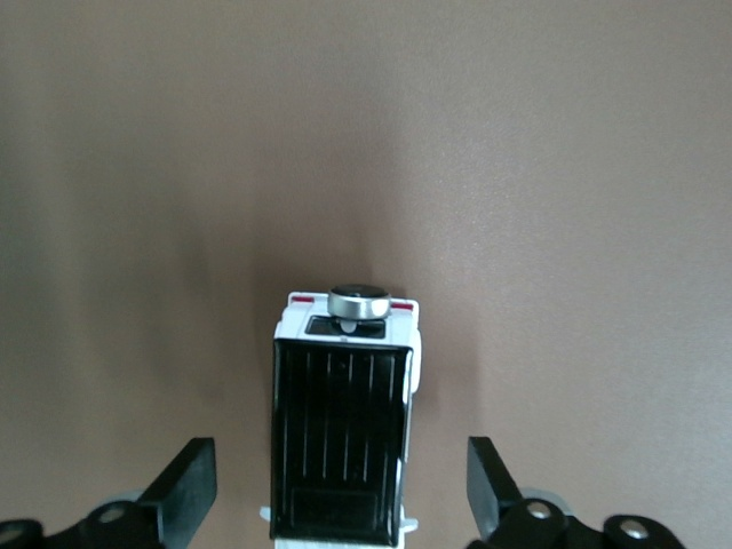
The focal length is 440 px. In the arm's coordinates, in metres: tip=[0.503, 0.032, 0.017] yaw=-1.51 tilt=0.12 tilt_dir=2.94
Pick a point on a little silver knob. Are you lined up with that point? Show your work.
Little silver knob: at (359, 302)
Where the gripper would land: (341, 447)
Gap right in the image ≈ 0.009 m
Gap up in the image ≈ 0.059 m
Image right, in the arm's axes = (cos(yaw), sin(yaw)) = (cos(-1.51), sin(-1.51)) = (0.061, -0.998)
Image up, in the arm's axes = (-sin(yaw), cos(yaw)) = (0.998, 0.061)
Move = gap right × image right + gap up × image up = 0.009 × (0.061, -0.998) + 0.059 × (0.998, 0.061) = (0.059, -0.005) m
Goal = tip + move = (0.503, 0.032) + (0.059, -0.005) = (0.562, 0.027) m
Distance to move = √(0.059² + (-0.005)²) = 0.059 m
Lined up (within 0.02 m)? 0.059 ≥ 0.02, so no
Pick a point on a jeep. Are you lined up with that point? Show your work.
Jeep: at (343, 429)
Where the gripper would land: (341, 447)
Gap right in the image ≈ 0.003 m
Gap up in the image ≈ 0.023 m
Image right, in the arm's axes = (cos(yaw), sin(yaw)) = (cos(-1.51), sin(-1.51)) = (0.061, -0.998)
Image up, in the arm's axes = (-sin(yaw), cos(yaw)) = (0.998, 0.061)
Move = gap right × image right + gap up × image up = 0.003 × (0.061, -0.998) + 0.023 × (0.998, 0.061) = (0.023, -0.002) m
Goal = tip + move = (0.503, 0.032) + (0.023, -0.002) = (0.526, 0.030) m
Distance to move = √(0.023² + (-0.002)²) = 0.023 m
Lined up (within 0.02 m)? 0.023 ≥ 0.02, so no
